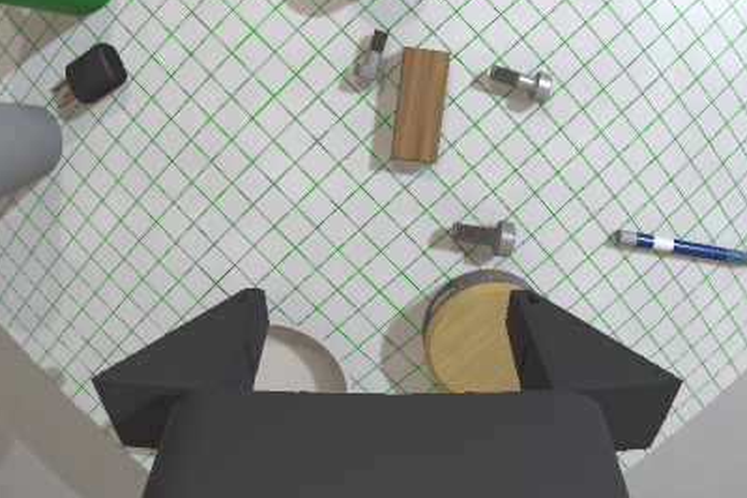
How much lateral travel brings the tool tip in line with the block (centimetres)? Round it.
2 cm right
move needed by the fingertips to reach the bolt at (525, 83), gripper frame
(in centimetres) Round it.
8 cm right / 1 cm up / 19 cm forward
How far should the end effector advance along its axis to be level with the bolt at (373, 58) (centimetres)? Round it.
about 20 cm
Current distance from fingertips to the plug (centimetres)? Round it.
about 27 cm
